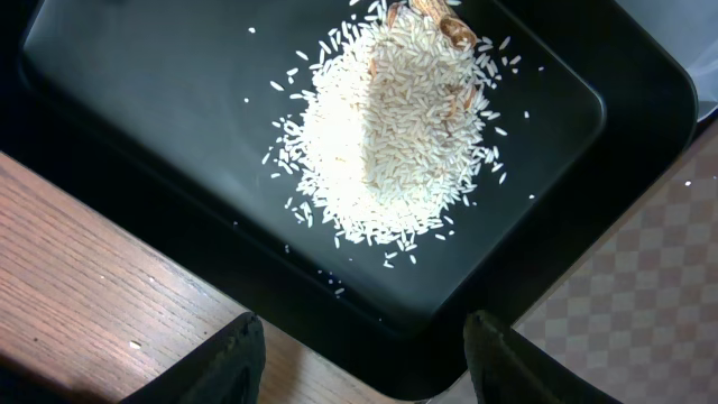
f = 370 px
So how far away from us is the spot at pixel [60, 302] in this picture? 21.1 cm
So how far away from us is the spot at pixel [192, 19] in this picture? 16.9 cm
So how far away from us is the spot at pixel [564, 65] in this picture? 17.3 cm
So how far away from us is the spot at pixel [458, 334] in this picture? 18.8 cm
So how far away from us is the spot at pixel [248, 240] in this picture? 19.6 cm
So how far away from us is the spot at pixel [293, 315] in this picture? 17.5 cm
